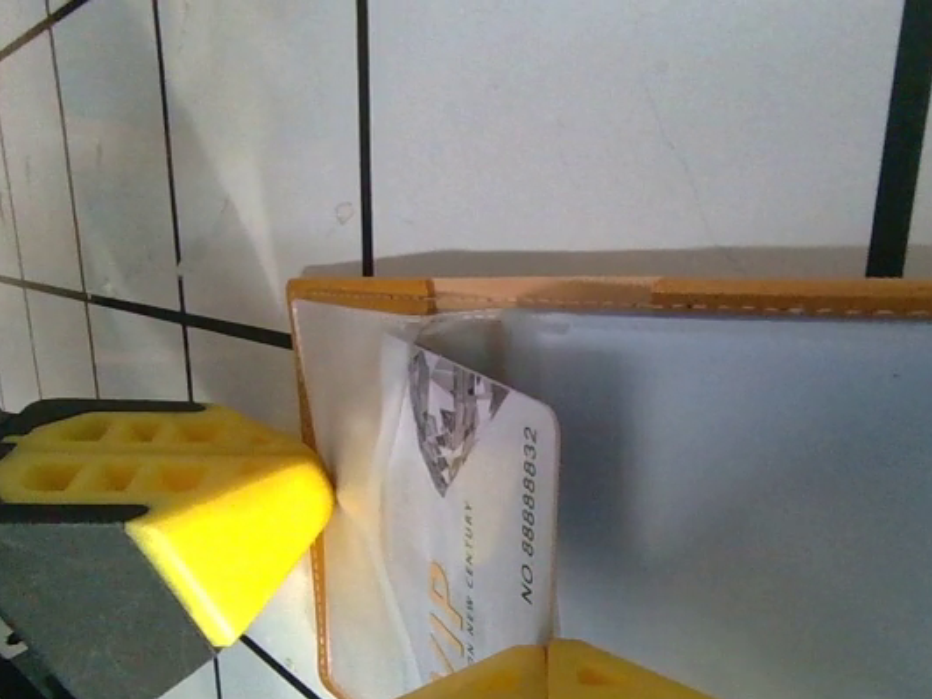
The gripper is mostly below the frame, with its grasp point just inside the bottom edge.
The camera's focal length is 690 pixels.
the card at (468, 526) left-right offset from the jaws	Left by 1 cm
the card at (468, 526) forward separation from the fingertips along the tool axis	2 cm
